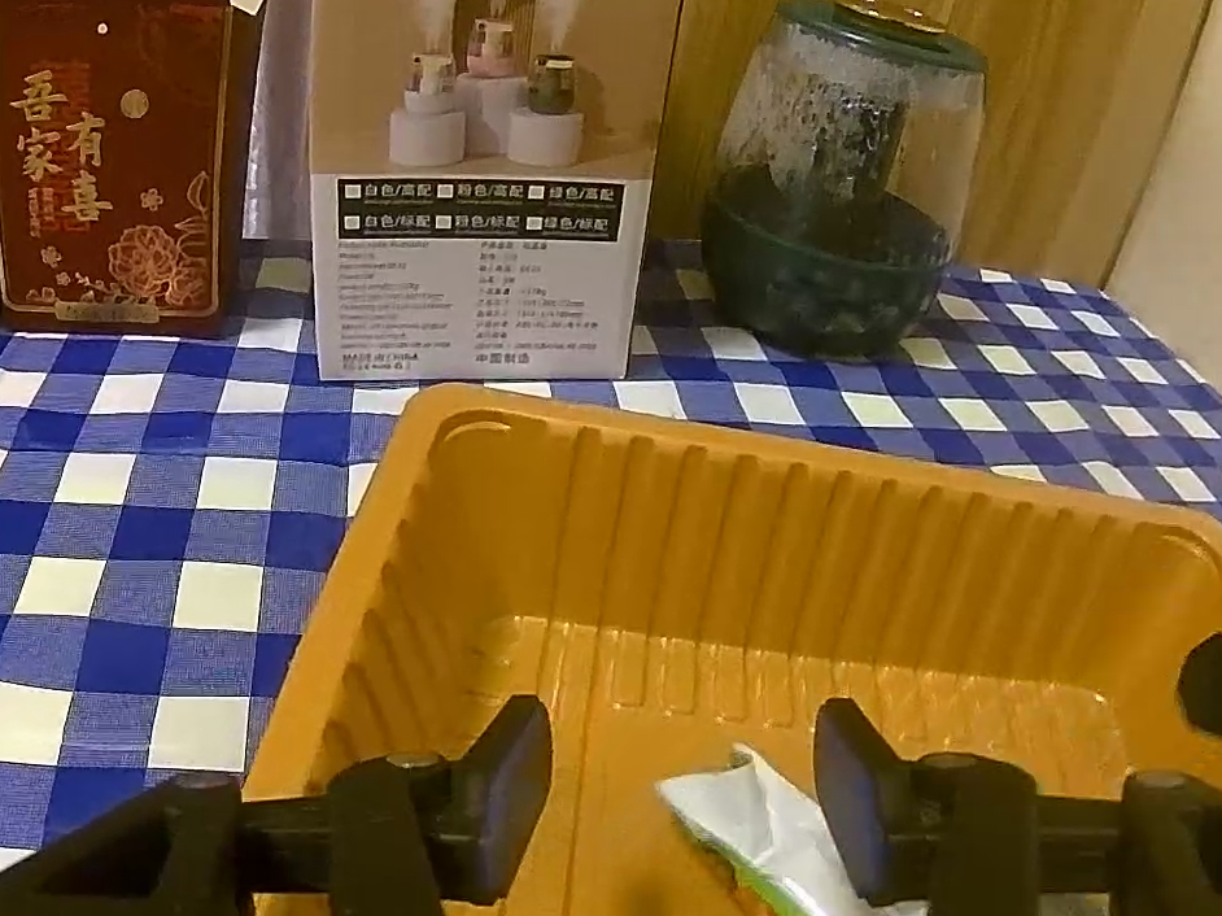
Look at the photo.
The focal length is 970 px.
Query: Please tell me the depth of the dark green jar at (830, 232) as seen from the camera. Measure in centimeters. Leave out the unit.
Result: 42.7
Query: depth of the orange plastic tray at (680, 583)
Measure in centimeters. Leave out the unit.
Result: 29.9
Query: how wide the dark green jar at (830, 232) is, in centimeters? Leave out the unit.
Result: 12.0
